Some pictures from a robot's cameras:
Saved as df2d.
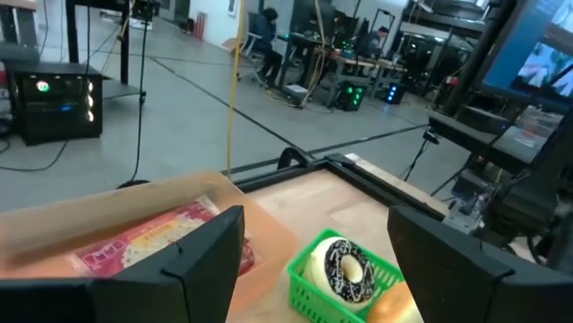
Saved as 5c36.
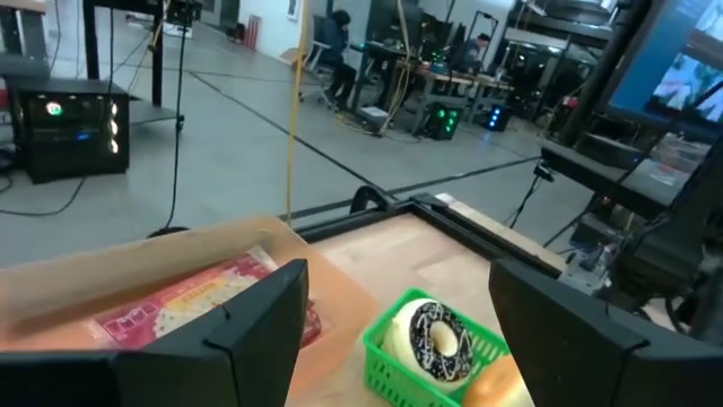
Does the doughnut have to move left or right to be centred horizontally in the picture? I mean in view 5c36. left
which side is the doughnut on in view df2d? right
